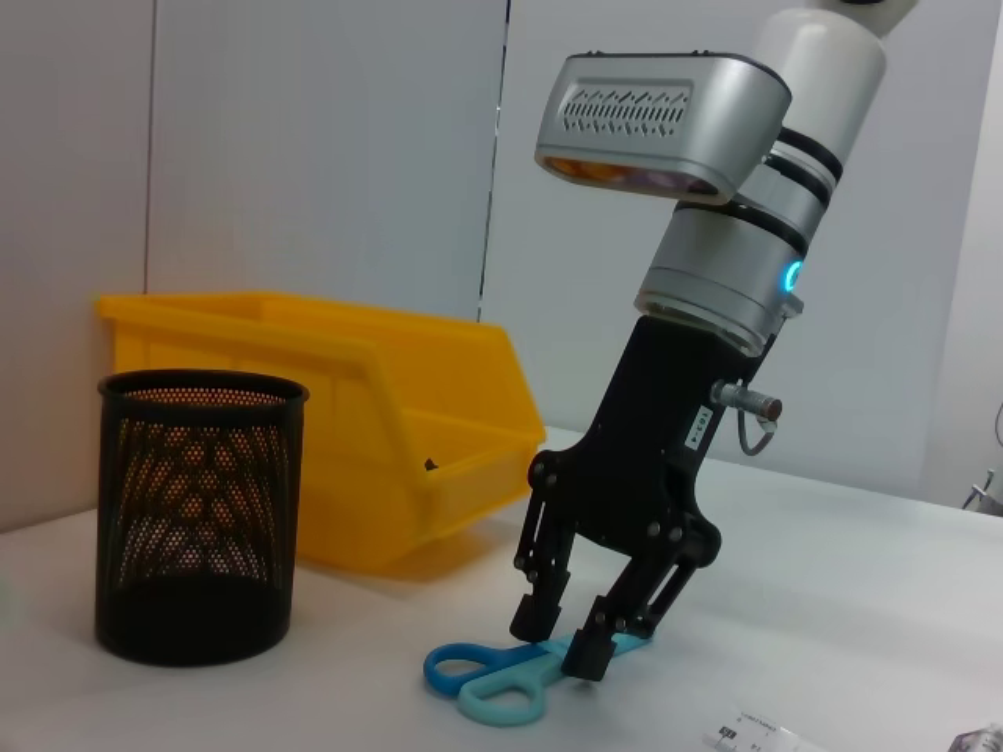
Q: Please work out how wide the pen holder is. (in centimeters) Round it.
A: ~8 cm.
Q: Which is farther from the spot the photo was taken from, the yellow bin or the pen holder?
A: The yellow bin.
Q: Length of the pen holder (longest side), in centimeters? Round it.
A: ~13 cm.
